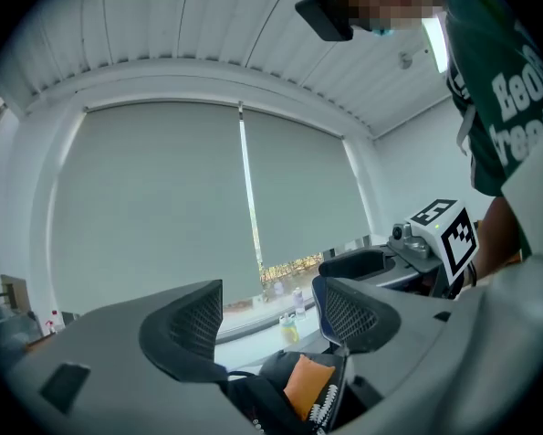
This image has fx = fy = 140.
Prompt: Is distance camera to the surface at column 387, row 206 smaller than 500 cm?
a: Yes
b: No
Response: a

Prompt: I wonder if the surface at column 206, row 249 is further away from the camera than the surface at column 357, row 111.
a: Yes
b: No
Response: b

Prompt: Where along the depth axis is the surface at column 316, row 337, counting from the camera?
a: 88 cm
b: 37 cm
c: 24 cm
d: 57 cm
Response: a

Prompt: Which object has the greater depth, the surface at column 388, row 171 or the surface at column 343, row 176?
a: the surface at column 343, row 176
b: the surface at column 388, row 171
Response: b

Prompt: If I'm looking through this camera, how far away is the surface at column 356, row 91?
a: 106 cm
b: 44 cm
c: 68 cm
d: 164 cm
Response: d

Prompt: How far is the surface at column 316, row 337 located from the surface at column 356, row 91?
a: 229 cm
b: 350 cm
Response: b

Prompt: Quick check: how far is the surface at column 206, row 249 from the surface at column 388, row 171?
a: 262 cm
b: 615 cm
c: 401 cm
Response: c

